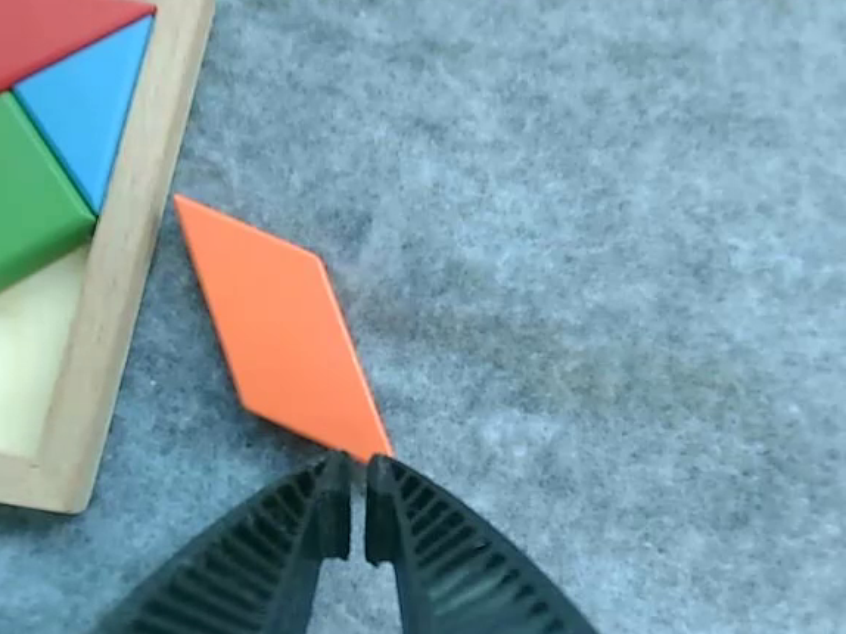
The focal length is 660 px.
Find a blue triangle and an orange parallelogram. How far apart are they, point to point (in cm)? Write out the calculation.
Blue triangle: at (77, 100), depth ≈ 14.3 cm
Orange parallelogram: at (296, 373), depth ≈ 13.4 cm
Offset across the image ≈ 7.6 cm
Depth offset = 14.3 - 13.4 = 0.9 cm
Distance = sqrt(offset across the image^2 + depth offset^2) = sqrt(7.6^2 + 0.9^2) = 7.7 cm
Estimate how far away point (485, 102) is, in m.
0.162
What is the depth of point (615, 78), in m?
0.167
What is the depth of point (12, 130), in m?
0.141
